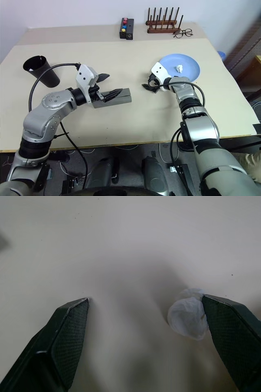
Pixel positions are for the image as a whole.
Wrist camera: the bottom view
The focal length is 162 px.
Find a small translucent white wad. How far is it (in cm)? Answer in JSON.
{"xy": [189, 317], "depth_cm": 10.0}
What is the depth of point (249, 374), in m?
0.060
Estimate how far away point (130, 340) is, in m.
0.096
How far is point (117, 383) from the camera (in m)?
0.087
